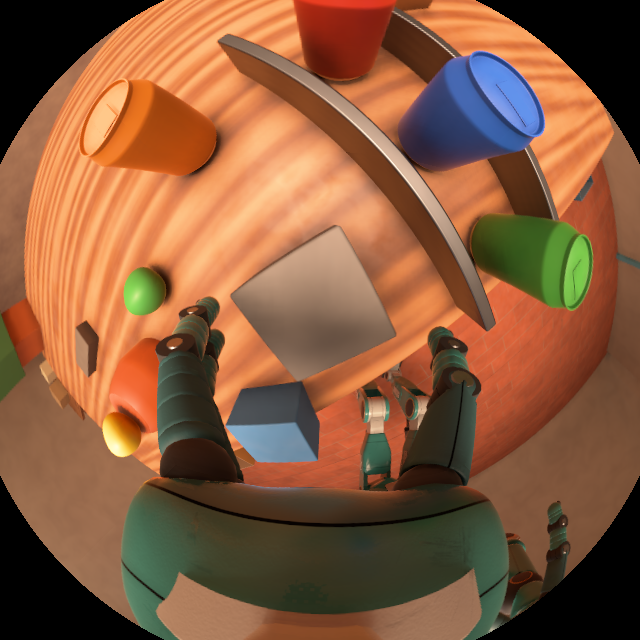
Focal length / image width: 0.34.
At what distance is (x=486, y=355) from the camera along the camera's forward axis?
116.4 centimetres

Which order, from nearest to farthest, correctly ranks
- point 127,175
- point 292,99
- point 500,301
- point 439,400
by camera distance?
point 439,400
point 292,99
point 127,175
point 500,301

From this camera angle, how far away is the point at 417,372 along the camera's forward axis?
1.223 meters

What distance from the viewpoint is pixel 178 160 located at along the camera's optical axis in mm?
100

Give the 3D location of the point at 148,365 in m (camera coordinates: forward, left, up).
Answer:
(0.183, 0.192, -0.051)

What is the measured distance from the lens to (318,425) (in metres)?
0.251

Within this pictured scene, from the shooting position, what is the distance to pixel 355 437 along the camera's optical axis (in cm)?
153.1

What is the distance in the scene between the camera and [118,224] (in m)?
0.153

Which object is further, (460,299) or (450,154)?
(460,299)

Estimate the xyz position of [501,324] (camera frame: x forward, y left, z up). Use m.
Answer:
(1.058, -1.195, -0.030)

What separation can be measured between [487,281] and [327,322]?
0.179 m

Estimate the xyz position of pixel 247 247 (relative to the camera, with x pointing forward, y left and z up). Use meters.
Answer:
(0.170, 0.062, 0.062)

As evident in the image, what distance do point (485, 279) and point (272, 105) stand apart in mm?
259

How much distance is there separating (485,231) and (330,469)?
91.42 inches

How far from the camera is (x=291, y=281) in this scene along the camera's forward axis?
0.398 feet

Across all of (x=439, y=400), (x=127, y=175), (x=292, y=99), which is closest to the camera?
(x=439, y=400)

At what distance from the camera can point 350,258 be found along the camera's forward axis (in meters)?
0.115

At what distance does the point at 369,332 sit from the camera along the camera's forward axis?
134 millimetres

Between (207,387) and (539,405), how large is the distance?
10.812 feet

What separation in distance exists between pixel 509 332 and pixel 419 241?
1548 millimetres

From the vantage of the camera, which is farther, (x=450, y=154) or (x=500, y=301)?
(x=500, y=301)

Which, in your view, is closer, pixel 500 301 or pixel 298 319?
pixel 298 319

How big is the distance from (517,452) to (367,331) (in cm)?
424.8
